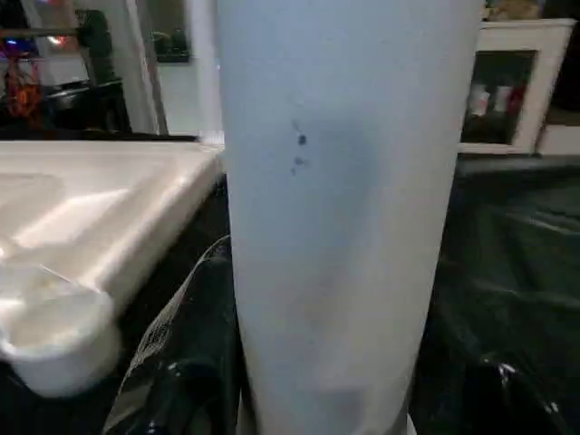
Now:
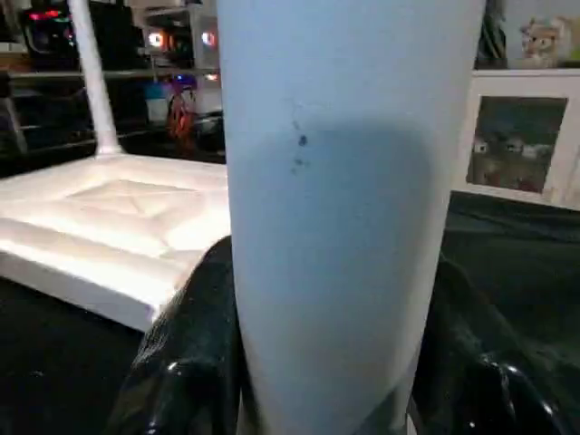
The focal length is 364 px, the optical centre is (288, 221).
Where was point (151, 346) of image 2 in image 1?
on the gripper
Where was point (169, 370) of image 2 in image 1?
on the gripper
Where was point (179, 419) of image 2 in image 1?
on the gripper
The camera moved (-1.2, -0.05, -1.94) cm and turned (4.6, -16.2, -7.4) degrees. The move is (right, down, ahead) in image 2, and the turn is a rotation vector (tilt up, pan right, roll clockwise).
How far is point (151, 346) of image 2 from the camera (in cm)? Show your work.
Same point in image 1: it moves with the camera, so can't triangulate
Depth by eye: about 5.9 cm
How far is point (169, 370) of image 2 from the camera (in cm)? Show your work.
Same point in image 1: it moves with the camera, so can't triangulate
Depth by eye: about 5.5 cm
